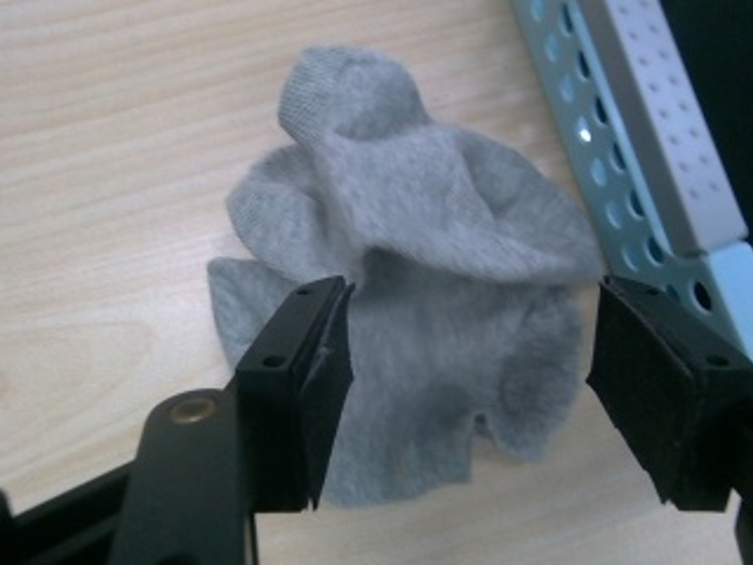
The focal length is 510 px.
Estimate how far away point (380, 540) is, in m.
0.17
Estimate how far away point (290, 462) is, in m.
0.07
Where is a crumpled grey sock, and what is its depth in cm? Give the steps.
Location: (420, 293)
Endpoints: (236, 186), (556, 426)
Span in the image = √((556 − 236)² + (426 − 186)²) = 400 px
True span ≈ 13.9 cm
Depth = focal length × true span / span in the image = 510 × 13.9 / 400 = 17.7 cm
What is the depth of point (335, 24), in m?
0.19
